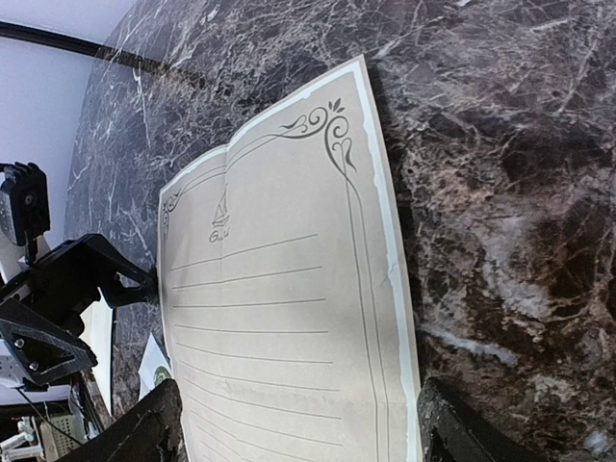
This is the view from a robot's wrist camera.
How far back from the lens is the surface at x=519, y=295 (m)? A rough figure will do.
0.08
i need the depth for the surface at x=489, y=393
(in m) A rough figure will do.
0.08
Estimate the distance between the camera and the surface at x=373, y=420. (in m) A rough figure will do.
0.11
